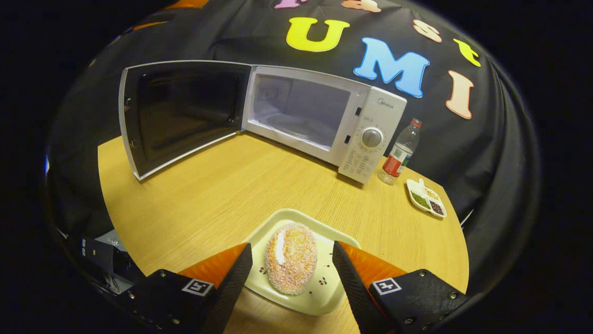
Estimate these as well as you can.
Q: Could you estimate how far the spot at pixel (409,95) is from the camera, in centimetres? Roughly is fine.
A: 55
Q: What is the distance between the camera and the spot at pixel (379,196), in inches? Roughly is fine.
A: 14
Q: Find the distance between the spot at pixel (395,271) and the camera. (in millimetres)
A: 76
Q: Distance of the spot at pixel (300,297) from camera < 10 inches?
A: Yes.
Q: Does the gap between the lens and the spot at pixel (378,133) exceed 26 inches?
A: No.
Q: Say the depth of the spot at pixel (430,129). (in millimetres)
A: 558
